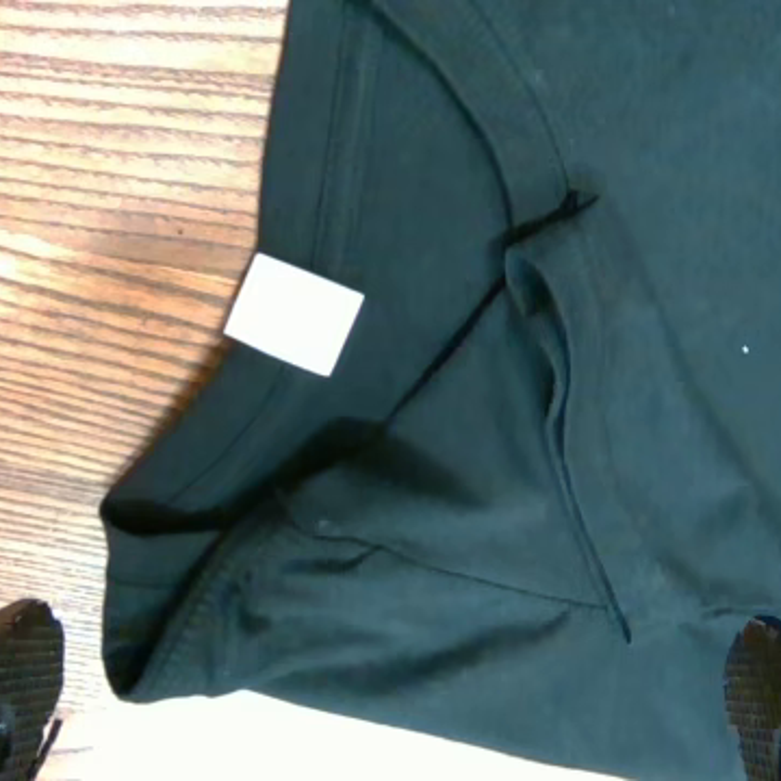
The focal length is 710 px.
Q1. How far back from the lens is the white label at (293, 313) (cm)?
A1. 22 cm

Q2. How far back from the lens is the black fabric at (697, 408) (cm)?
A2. 24 cm

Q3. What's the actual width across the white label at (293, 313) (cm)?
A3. 3 cm

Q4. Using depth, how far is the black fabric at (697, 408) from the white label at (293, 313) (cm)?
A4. 14 cm

